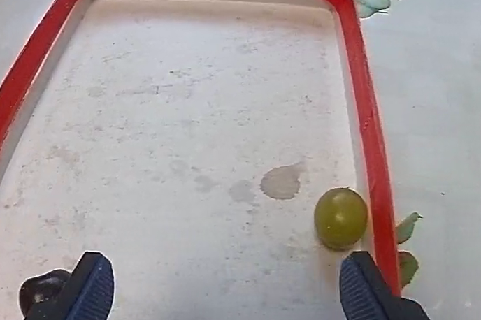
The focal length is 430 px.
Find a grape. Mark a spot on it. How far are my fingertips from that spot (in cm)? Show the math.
Where the fingertips would meet: at (224, 260), depth ≈ 13.1 cm
Grape: at (341, 219), depth ≈ 18.4 cm
Forward = object depth - fingertip depth = 18.4 - 13.1 = 5.3 cm
Right of the fingertips ≈ 5.2 cm
Down from the fingertips ≈ -0.3 cm
Straight-line distance = √(forward² + right² + down²) = √(5.3² + 5.2² + (-0.3)²) = 7.4 cm
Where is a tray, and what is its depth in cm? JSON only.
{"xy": [359, 54], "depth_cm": 25.1}
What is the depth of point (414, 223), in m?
0.21
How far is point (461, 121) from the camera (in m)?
0.25
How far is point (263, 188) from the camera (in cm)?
21.8
